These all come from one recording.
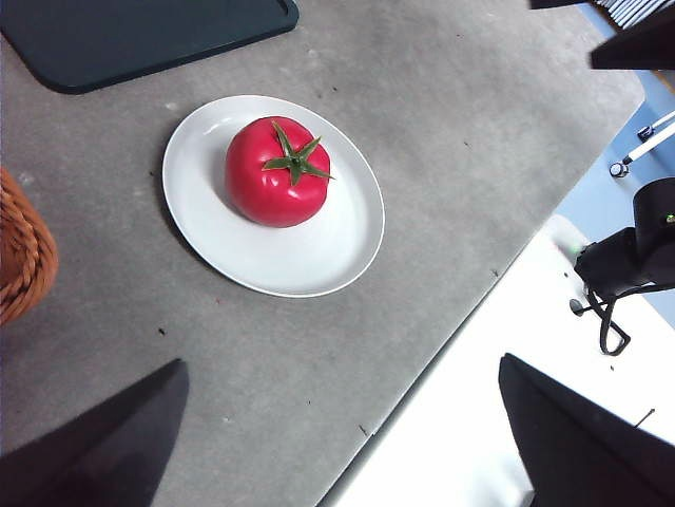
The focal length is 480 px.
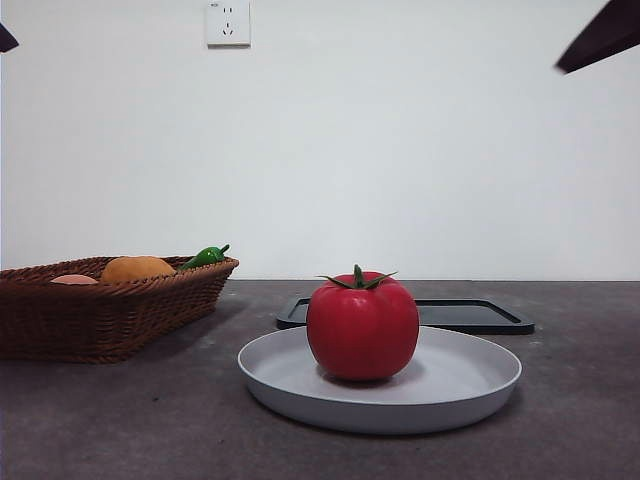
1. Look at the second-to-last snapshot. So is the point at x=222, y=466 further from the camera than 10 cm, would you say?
yes
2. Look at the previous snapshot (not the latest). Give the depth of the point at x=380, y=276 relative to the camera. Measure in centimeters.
42.3
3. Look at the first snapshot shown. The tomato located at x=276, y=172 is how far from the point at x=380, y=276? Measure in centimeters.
13.4
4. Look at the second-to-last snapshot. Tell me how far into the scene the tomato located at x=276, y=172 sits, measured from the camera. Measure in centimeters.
35.2
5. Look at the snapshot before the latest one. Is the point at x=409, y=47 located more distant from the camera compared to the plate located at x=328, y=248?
yes
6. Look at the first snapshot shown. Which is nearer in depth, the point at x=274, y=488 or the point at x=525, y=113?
point at x=274, y=488
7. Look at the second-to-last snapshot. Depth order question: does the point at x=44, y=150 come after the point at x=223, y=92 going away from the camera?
no
